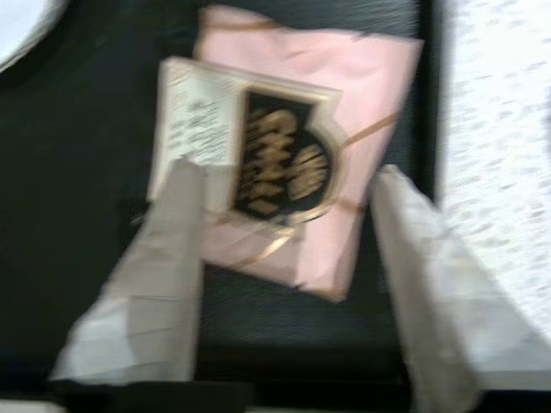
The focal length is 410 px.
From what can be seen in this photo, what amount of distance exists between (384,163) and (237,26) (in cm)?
6.5

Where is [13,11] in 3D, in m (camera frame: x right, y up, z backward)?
(-0.080, 0.060, -0.120)

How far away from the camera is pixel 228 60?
12.7 centimetres

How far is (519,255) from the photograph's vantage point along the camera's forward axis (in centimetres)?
15.5

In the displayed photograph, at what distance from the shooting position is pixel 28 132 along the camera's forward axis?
13.5 centimetres

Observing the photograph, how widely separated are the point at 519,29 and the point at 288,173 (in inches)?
3.40

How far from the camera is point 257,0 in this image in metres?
0.129

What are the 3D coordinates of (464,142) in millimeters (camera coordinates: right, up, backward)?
(65, 22, -145)

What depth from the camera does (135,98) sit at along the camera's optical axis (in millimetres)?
130

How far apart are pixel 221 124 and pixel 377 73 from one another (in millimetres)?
52

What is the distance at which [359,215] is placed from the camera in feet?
0.462

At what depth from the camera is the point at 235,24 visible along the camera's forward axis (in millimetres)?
127

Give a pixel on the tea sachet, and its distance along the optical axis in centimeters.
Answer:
(292,164), 13.5 centimeters

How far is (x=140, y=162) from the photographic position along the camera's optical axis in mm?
136

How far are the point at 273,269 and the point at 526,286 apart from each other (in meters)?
0.096
